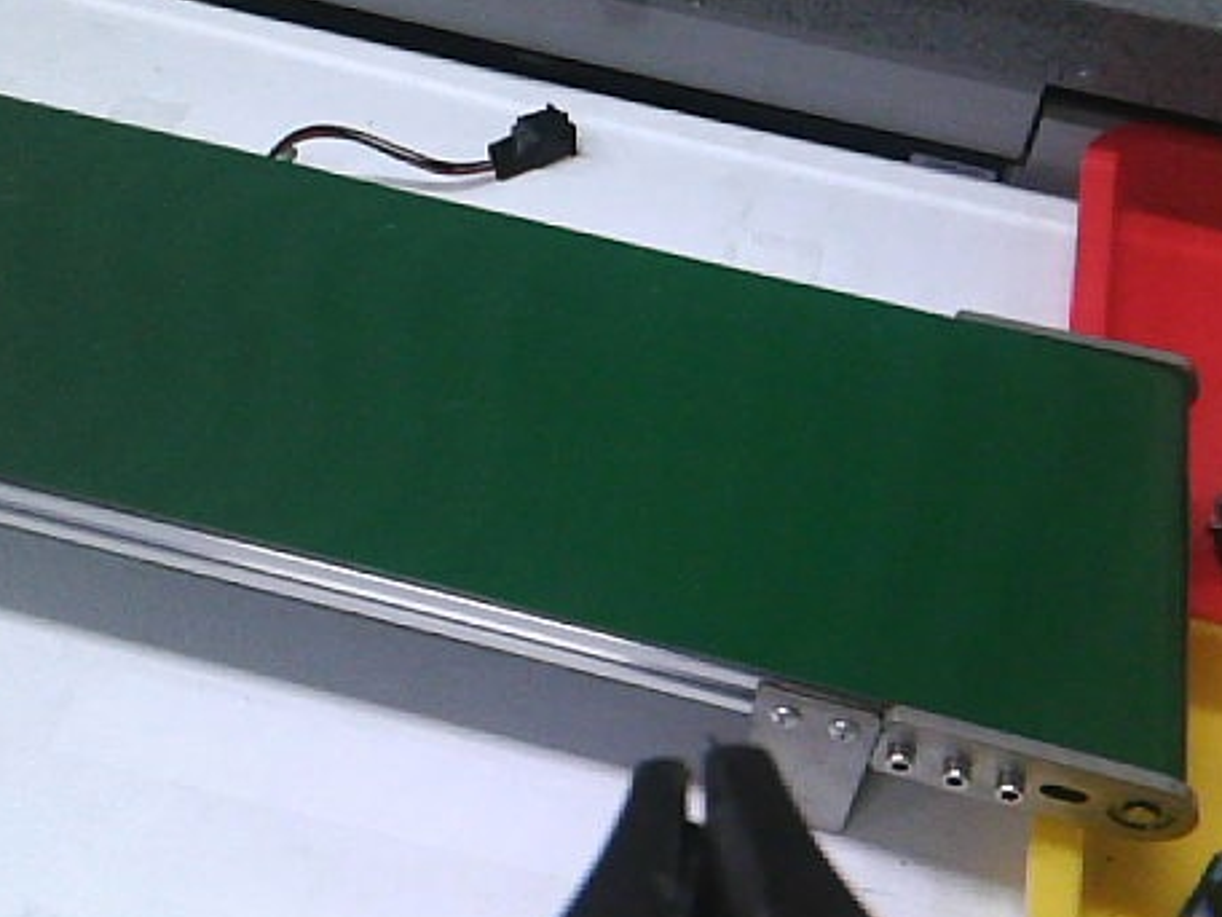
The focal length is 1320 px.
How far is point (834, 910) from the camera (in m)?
0.085
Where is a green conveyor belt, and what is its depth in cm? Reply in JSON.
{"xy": [826, 489], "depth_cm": 37.9}
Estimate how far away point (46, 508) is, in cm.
35.8
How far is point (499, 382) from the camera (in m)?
0.394
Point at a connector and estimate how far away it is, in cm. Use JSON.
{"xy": [542, 138], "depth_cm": 56.6}
